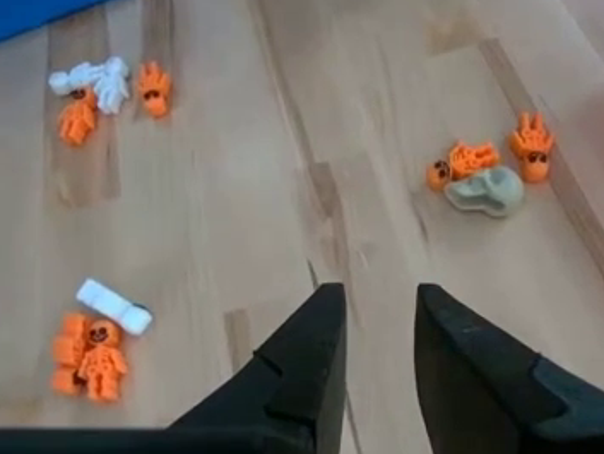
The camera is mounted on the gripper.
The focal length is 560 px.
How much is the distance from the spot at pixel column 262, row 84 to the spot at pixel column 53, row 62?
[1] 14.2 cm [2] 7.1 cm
1
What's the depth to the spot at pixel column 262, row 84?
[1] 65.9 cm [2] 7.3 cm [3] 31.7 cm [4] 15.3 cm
3
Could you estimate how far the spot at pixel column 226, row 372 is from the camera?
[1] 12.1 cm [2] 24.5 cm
2
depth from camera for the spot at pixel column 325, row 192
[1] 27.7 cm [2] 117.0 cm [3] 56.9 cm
1
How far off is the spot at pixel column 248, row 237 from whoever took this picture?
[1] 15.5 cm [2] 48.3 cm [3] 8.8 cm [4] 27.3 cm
4
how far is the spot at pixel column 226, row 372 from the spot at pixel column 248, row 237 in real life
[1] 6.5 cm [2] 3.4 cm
1
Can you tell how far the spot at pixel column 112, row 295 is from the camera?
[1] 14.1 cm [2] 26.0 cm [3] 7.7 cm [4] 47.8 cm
2
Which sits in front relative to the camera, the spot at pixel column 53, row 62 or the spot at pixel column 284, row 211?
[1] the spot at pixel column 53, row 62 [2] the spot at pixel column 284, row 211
2
